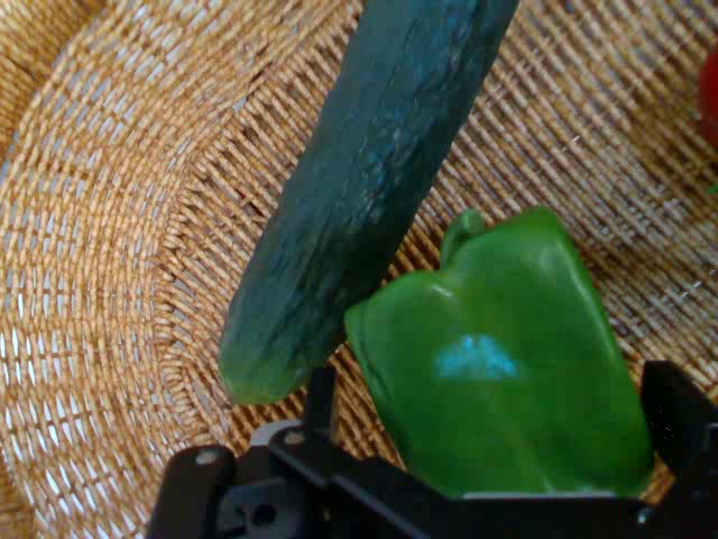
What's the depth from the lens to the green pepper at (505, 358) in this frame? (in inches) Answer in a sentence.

The green pepper at (505, 358) sits about 6.4 inches away.

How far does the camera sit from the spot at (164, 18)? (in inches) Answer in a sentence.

It's about 9.0 inches away.

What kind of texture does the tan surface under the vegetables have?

Woven, like wicker

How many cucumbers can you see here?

One

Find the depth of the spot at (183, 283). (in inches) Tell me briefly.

About 10.1 inches from the camera.

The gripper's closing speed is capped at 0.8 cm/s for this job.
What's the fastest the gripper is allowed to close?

It may close at no more than 0.8 cm/s.

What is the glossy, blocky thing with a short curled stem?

A green bell pepper

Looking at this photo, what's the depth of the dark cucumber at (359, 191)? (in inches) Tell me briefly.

7.5 inches from the camera.

